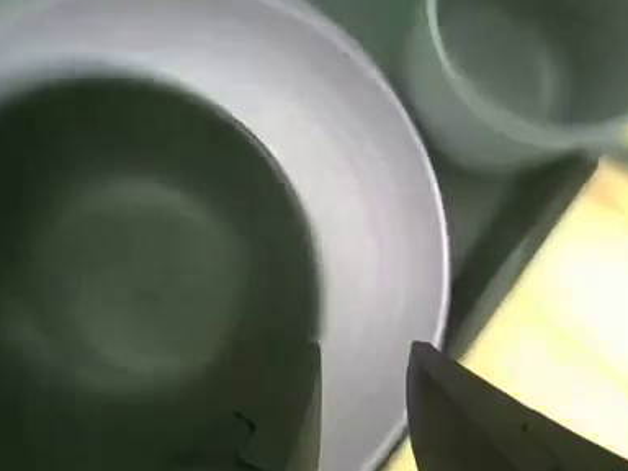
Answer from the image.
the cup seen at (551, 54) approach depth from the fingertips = 173 mm
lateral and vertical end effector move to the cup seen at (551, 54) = right by 101 mm; up by 64 mm
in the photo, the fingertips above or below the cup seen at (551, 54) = below
